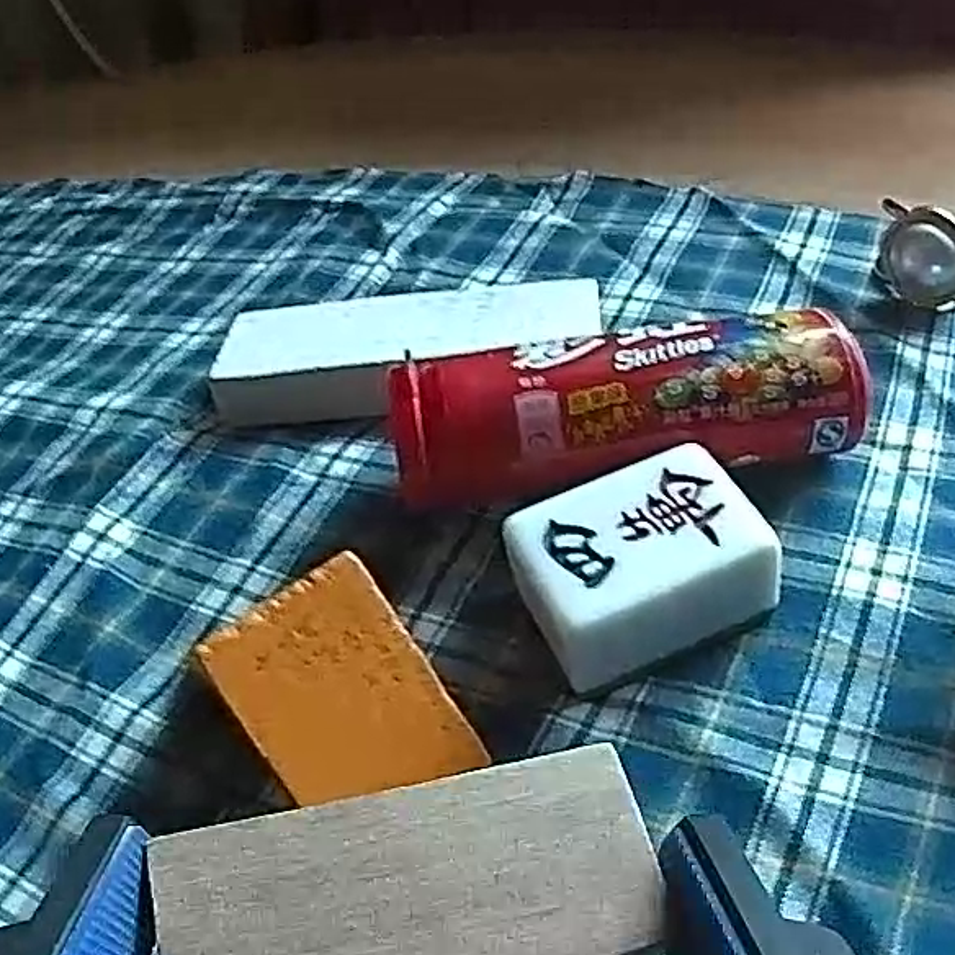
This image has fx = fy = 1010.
Compared with the orange block near x=322, y=677, which side edge of the frame is the white block near x=650, y=560 closer to, left or right?
Answer: right
If the brown wooden block near x=412, y=906 stays put and the white block near x=650, y=560 is nudged so they touch, which way is the white block near x=650, y=560 nudged, left or right, as the camera sees it?
Answer: left
Hit the orange block near x=322, y=677 from its right side, as seen in the image: would it move toward the picture's middle?
Answer: no
